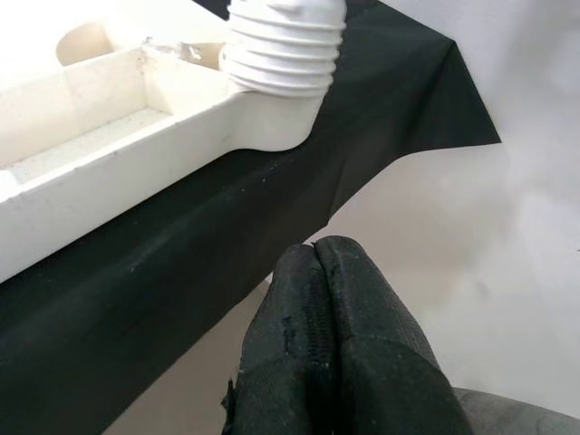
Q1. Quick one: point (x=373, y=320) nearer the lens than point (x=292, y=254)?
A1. yes

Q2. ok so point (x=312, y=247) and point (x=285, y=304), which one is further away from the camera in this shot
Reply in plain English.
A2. Ranking point (x=312, y=247) and point (x=285, y=304) by depth, the farther comes out as point (x=312, y=247).

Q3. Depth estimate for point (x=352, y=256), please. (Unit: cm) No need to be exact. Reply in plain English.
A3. Point (x=352, y=256) lies at roughly 8 cm from the camera.

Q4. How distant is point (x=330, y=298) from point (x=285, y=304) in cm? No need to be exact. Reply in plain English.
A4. distance from point (x=285, y=304) to point (x=330, y=298) is roughly 1 cm

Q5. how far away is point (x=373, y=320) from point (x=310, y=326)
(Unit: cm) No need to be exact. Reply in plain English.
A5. The straight-line distance between point (x=310, y=326) and point (x=373, y=320) is 1 cm.

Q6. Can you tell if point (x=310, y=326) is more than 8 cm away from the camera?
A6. no

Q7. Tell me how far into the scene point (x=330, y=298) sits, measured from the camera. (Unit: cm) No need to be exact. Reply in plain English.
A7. The camera sees point (x=330, y=298) at a depth of 7 cm.

